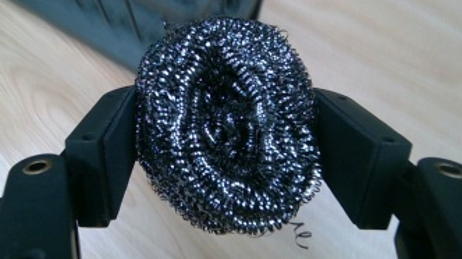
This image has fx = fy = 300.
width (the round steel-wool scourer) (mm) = 52
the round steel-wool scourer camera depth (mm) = 85
